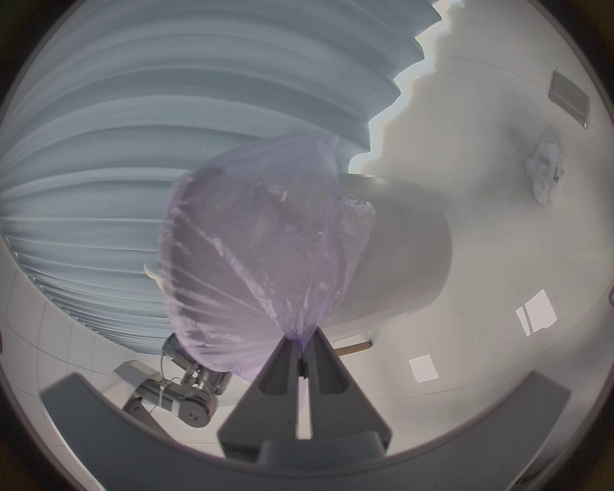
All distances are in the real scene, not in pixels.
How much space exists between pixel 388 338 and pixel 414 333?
4.09 inches

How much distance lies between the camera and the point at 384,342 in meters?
0.48

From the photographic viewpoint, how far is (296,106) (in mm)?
400

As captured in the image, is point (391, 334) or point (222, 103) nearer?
point (222, 103)

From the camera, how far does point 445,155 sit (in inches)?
12.46

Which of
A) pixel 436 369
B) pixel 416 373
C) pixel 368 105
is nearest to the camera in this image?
pixel 436 369

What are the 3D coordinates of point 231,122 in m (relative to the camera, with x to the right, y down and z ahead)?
(-0.231, -0.379, 0.410)

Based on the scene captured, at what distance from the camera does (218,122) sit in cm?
39.6

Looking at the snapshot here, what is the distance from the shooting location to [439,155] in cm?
33.4

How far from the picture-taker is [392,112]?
1.478 feet

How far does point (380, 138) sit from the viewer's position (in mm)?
526

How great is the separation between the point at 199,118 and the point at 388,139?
2.051ft

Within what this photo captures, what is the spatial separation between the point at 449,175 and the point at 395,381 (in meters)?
0.63

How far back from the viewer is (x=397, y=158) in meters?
0.46

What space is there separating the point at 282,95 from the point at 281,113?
0.264 ft

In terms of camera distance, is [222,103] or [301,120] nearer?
[222,103]

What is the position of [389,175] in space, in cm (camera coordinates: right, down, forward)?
(28.2, -23.9, 50.2)

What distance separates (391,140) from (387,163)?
3.50 inches

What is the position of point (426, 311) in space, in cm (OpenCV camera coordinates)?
(32.2, 17.4, 36.6)

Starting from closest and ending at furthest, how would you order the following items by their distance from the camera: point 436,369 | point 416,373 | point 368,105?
point 436,369
point 416,373
point 368,105

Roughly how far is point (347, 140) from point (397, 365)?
75.1 cm

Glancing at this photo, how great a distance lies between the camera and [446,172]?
323mm

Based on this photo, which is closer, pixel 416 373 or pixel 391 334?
pixel 416 373
